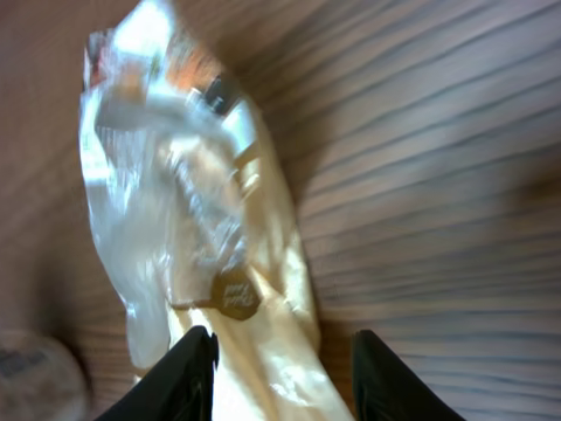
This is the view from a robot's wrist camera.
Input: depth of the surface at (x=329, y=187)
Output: About 151 mm.
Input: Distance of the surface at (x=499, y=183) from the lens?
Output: It's 122 mm away.
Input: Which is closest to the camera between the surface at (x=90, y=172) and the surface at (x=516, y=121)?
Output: It looks like the surface at (x=516, y=121) is nearer.
